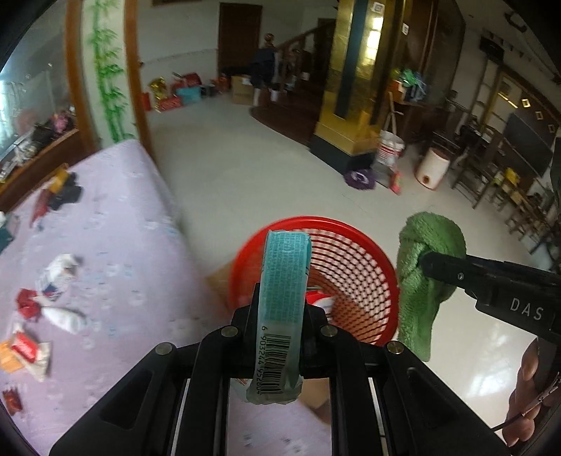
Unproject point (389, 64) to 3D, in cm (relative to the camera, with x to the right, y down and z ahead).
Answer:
(85.6, -130.9, 112.2)

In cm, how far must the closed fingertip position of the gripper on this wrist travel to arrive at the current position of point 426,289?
11.7

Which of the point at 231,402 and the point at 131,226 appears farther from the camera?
the point at 131,226

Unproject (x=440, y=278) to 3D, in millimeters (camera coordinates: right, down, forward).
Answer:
(112, 31, 117)

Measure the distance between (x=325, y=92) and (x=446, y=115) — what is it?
2777 millimetres

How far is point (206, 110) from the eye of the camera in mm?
2800

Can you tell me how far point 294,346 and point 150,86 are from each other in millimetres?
4412

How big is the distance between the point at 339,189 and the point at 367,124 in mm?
631

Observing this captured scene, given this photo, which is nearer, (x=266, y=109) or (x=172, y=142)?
(x=172, y=142)

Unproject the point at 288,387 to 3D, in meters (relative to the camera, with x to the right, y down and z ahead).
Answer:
(0.004, 0.063, 0.072)

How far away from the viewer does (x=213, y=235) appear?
4.143 ft

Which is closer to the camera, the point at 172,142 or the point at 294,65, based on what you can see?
the point at 172,142

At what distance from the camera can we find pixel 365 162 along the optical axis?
5.999ft

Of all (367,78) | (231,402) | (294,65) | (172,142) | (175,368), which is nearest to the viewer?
(175,368)

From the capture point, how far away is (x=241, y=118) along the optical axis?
255.5cm

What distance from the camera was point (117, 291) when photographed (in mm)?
224

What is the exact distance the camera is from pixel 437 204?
171.2cm

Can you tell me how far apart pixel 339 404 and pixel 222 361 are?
0.137 ft

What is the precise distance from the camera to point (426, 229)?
0.140 meters

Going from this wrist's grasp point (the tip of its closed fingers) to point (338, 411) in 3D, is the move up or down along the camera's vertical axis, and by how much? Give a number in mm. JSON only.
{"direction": "down", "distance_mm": 16}

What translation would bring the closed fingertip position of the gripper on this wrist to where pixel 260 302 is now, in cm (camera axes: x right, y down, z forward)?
(-0.7, -0.7, -4.8)

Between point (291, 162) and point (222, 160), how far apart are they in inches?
24.63

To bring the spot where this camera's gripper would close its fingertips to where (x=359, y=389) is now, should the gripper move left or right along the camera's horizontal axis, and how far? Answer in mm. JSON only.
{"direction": "right", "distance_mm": 25}

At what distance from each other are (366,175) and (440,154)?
93.7cm

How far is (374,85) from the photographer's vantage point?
4.013 ft

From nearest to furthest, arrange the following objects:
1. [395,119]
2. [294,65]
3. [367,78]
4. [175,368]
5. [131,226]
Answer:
[175,368] → [131,226] → [367,78] → [395,119] → [294,65]

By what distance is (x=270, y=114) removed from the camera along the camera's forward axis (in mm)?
2467
